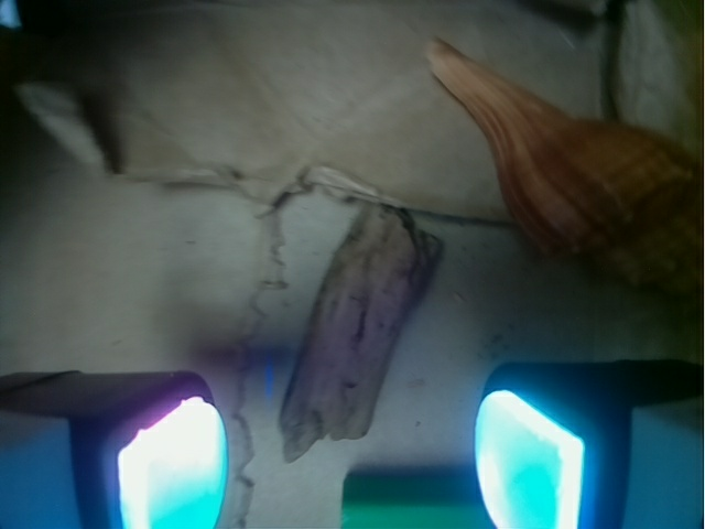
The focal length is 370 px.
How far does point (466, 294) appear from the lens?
93 mm

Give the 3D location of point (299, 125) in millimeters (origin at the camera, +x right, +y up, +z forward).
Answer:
(-10, 38, 96)

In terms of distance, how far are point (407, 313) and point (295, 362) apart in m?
0.032

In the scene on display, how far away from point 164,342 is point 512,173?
0.098 metres

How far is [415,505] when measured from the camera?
8.0 centimetres

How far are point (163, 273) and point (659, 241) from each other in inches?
4.54

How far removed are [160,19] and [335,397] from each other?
0.116m

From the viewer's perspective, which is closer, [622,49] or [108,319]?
[622,49]

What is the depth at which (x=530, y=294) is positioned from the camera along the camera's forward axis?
9.2cm

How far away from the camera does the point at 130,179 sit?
8.4 cm

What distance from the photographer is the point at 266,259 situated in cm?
9.7

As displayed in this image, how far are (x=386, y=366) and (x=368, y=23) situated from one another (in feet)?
0.303

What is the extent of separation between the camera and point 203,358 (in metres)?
0.097

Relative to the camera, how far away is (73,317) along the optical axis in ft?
0.325

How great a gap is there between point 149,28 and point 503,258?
11.6 cm

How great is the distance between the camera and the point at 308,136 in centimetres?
9.6

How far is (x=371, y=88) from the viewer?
0.096 m

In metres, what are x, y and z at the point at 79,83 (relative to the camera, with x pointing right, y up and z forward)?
(-0.067, 0.049, 0.089)

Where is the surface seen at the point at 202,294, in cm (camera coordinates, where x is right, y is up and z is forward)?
(-3.6, -0.7, 9.8)
